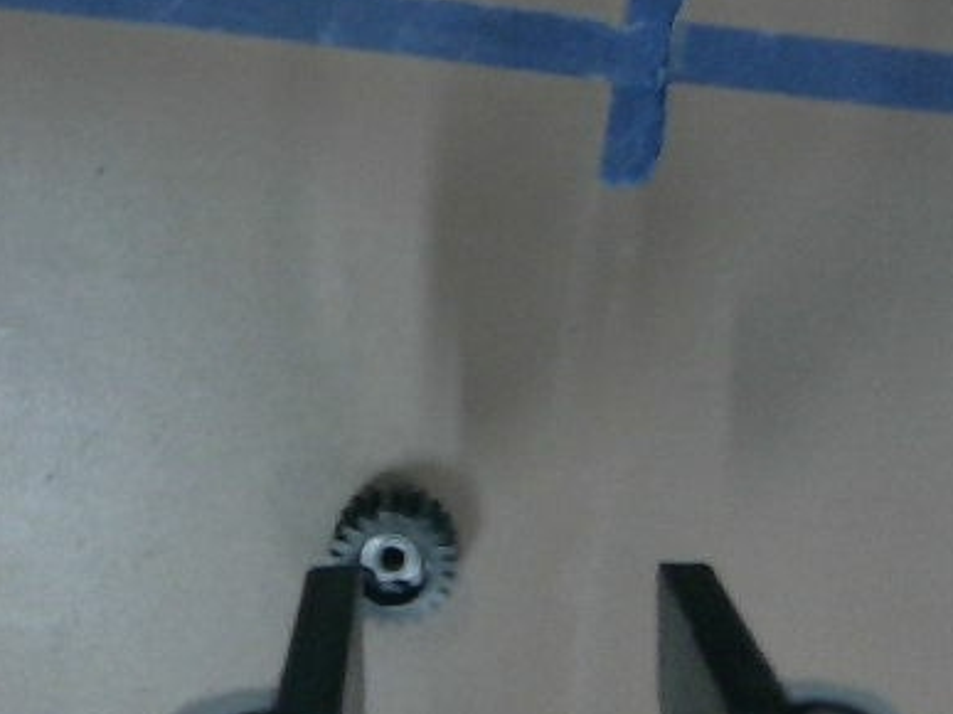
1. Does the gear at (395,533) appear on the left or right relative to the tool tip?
Left, that's it.
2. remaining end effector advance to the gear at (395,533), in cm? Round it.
About 4 cm.
